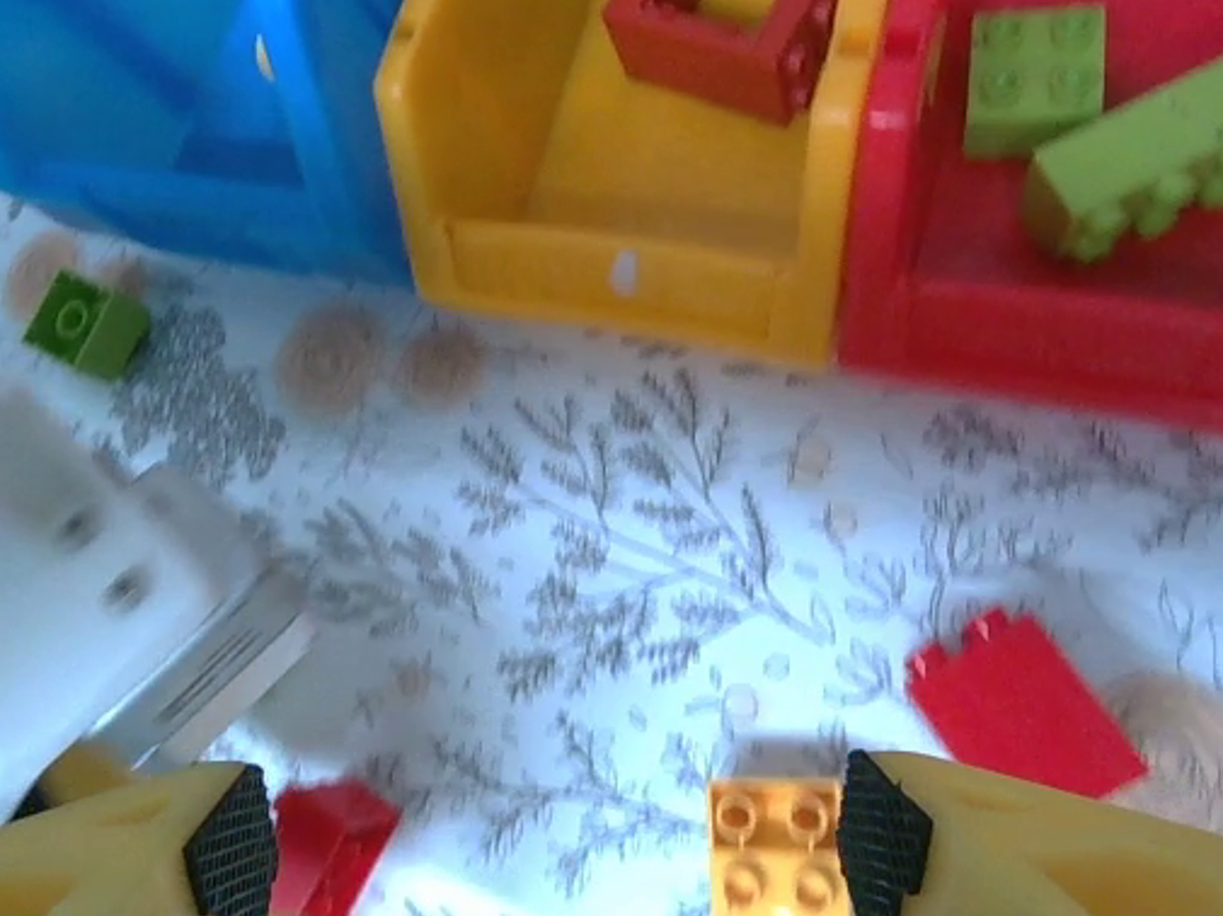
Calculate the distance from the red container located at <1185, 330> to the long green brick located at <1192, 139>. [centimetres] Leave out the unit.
5.1

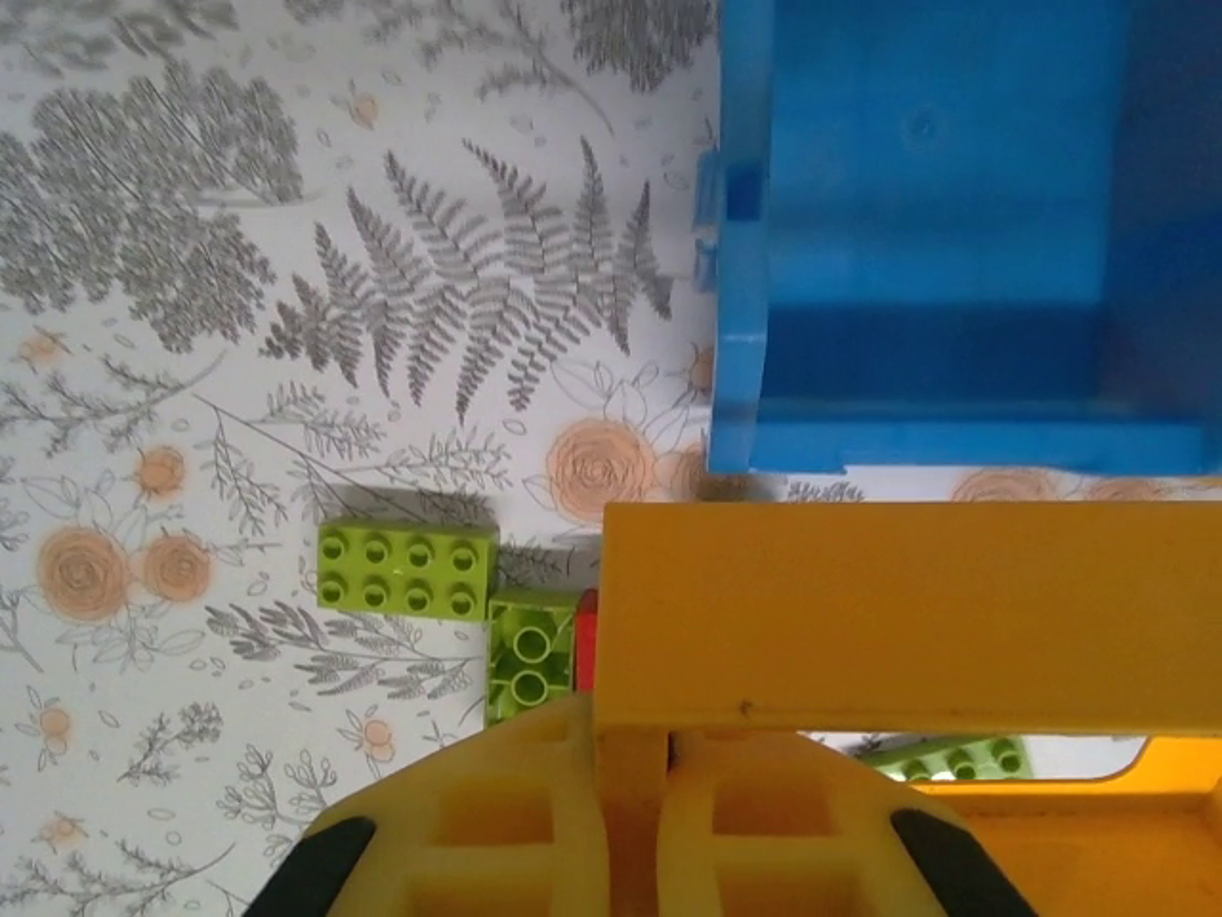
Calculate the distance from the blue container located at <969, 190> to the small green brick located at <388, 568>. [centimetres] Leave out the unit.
24.5

